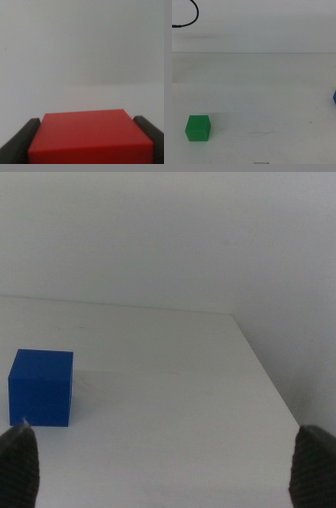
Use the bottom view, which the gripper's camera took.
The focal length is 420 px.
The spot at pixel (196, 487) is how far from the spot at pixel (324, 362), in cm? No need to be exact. ~39 centimeters
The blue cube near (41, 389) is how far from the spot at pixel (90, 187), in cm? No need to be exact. ~33 centimeters
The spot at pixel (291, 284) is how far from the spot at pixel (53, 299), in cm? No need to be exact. ~37 centimeters
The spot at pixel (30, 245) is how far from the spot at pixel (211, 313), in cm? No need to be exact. ~29 centimeters
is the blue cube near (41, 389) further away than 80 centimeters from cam no
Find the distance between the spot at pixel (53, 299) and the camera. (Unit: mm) It's about 638 millimeters away.
